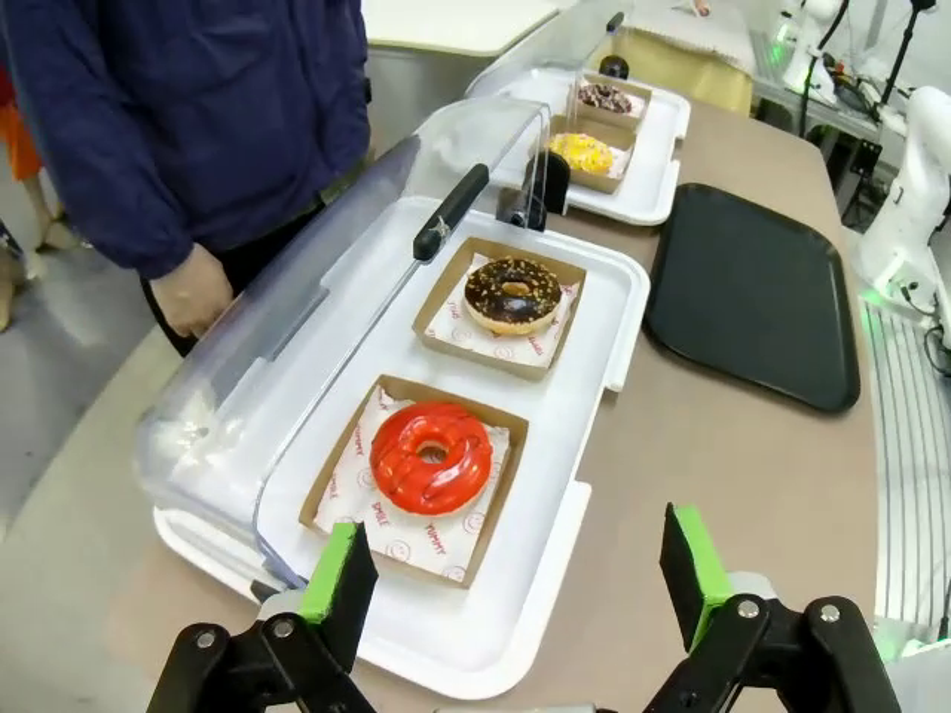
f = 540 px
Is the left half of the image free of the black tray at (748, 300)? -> Yes
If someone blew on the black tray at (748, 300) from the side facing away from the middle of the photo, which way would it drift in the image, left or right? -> Left
